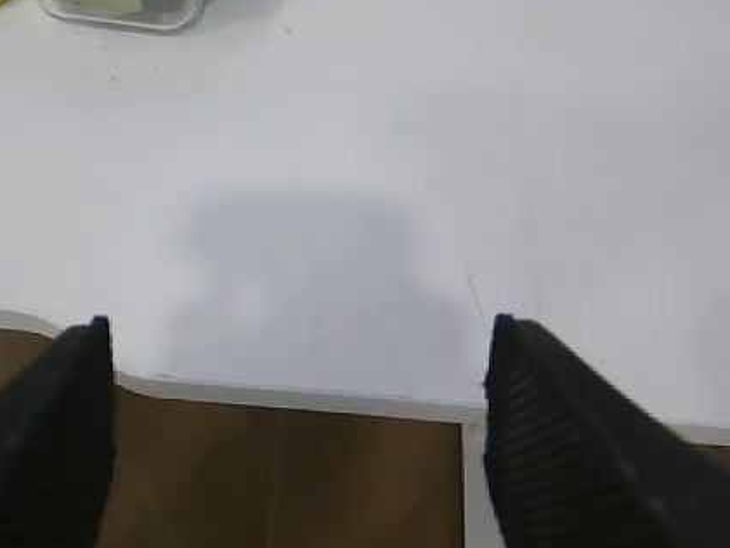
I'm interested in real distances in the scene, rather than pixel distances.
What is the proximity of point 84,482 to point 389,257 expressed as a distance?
26.6 cm

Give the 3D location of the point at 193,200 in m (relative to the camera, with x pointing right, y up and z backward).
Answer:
(-0.076, 0.033, -0.373)

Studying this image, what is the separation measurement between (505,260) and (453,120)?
80 mm

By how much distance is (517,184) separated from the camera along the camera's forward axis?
15.38 inches

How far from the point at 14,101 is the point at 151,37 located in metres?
0.076

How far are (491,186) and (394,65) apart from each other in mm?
85

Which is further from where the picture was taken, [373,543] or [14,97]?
[373,543]

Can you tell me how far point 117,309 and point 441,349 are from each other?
0.132m

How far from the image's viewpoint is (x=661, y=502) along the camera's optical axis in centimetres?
7.9

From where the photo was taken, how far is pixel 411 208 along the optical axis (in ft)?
1.244

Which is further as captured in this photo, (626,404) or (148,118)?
(148,118)

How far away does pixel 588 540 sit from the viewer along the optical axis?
9.0 centimetres

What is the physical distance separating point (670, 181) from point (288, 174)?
0.571ft

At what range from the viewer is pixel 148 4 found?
0.390m

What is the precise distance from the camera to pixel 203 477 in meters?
1.225

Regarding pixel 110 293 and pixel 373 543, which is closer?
pixel 110 293

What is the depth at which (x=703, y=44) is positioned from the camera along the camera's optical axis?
1.470ft

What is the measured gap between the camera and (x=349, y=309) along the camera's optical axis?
0.351 metres

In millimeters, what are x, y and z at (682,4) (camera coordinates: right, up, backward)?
(170, 146, -463)

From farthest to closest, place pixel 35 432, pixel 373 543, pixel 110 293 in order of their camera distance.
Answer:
pixel 373 543
pixel 110 293
pixel 35 432

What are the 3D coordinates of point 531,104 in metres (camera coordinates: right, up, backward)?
(0.081, 0.083, -0.417)

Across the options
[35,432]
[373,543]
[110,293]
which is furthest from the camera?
[373,543]

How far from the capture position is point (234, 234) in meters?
0.365
